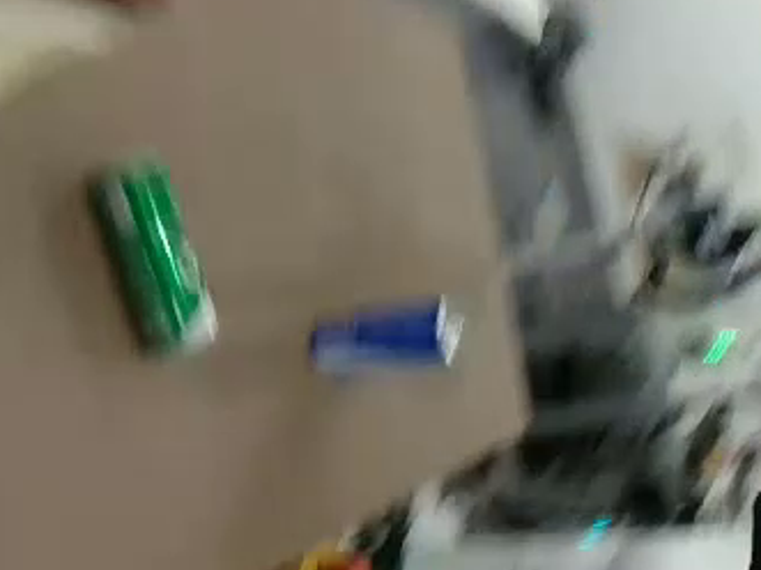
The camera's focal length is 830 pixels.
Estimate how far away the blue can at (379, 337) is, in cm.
73.5
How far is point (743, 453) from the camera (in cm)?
325.0
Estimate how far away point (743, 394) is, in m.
2.579
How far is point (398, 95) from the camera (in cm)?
93.4
